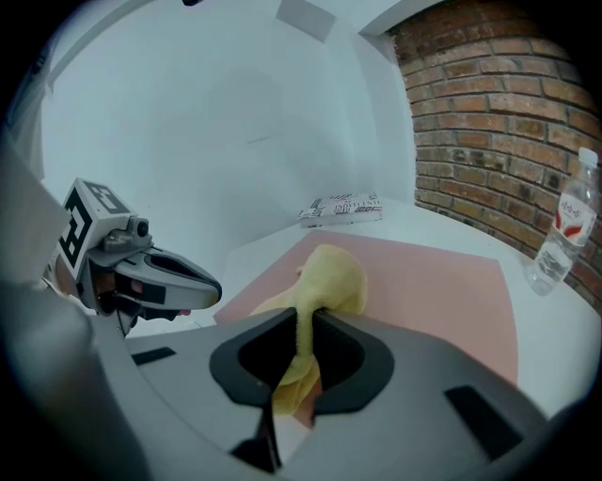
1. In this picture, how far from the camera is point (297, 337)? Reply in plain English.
Depth: 9.6 cm.
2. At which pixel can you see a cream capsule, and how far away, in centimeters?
I can't see the cream capsule here.
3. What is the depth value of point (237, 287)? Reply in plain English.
Roughly 30.0 cm from the viewpoint.
